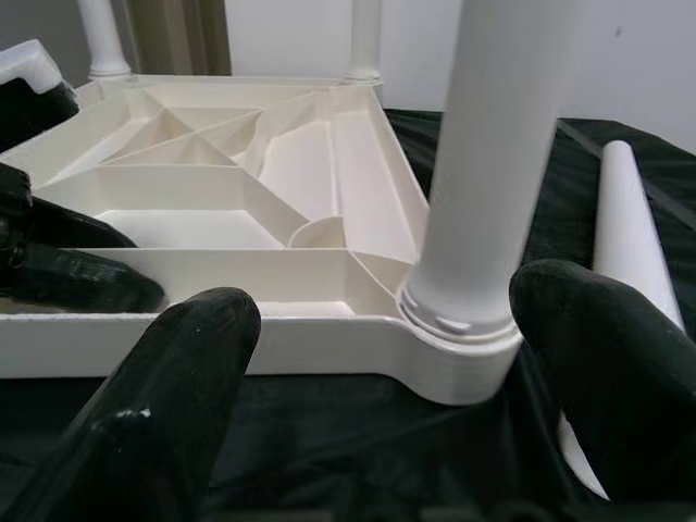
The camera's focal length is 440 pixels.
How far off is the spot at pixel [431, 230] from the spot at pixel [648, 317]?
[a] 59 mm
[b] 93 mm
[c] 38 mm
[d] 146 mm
[b] 93 mm
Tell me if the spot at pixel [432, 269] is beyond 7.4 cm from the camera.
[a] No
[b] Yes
[b] Yes
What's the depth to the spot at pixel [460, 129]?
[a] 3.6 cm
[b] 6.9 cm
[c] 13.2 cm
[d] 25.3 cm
[c] 13.2 cm
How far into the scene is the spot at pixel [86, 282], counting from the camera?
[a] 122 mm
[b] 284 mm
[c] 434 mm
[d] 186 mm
[d] 186 mm
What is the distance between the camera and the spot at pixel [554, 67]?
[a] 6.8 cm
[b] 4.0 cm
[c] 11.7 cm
[c] 11.7 cm
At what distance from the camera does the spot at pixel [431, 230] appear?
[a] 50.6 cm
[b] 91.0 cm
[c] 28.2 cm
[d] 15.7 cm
[d] 15.7 cm
